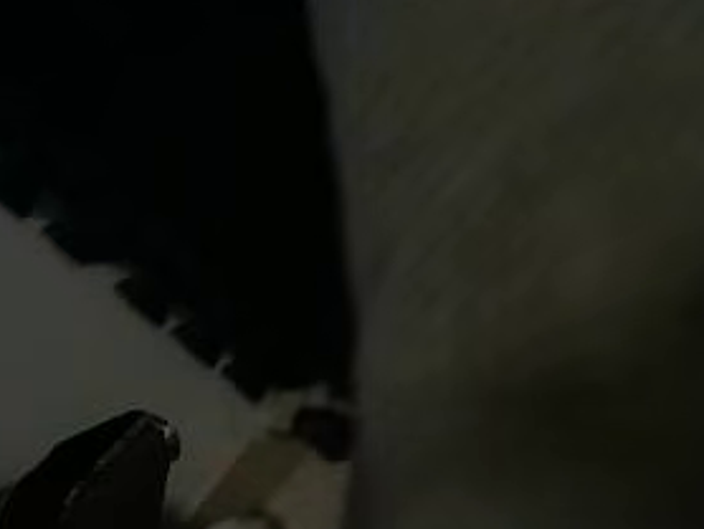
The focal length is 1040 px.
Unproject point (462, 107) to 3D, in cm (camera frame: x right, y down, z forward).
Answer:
(1.7, -2.4, 15.9)

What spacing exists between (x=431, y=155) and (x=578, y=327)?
3.9cm

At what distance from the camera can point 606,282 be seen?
0.13 metres

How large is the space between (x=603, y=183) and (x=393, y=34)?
0.05 metres

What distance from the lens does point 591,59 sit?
15.6cm

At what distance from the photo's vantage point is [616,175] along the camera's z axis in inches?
5.70

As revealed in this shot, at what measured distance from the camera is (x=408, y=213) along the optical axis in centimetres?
15.5

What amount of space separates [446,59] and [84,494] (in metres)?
0.10

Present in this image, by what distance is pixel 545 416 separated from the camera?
128 millimetres

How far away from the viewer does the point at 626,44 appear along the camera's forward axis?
16.0 cm

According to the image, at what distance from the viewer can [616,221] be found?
0.455 feet

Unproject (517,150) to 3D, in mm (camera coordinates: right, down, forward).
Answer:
(24, -17, 151)

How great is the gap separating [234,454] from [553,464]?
0.74 m

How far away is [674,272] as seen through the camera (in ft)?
0.42

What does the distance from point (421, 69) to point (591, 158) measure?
0.03 meters

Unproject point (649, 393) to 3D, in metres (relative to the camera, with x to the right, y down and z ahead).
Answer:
(0.036, 0.016, 0.123)

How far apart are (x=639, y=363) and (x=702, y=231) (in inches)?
0.80

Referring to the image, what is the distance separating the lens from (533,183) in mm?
148
